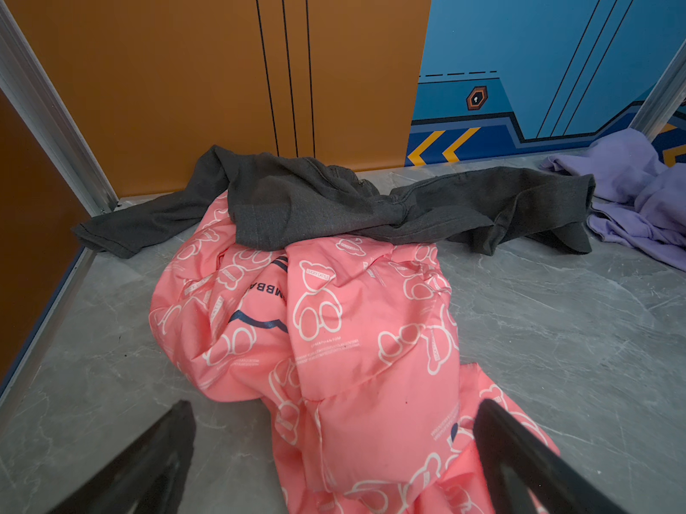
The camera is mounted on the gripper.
Of pixel (155, 405) and pixel (88, 50), which lies nearer to the camera? Use a full sentence.
Comparing how far pixel (155, 405) and pixel (88, 50) are from the camera, the nearer is pixel (155, 405).

distance from camera to pixel (580, 318)? Tell me briefly.
The distance from the camera to pixel (580, 318) is 37.0 centimeters.

What's the z-distance of pixel (47, 121) from the camera? Tell me briefly.
The depth at pixel (47, 121) is 43.0 centimeters.

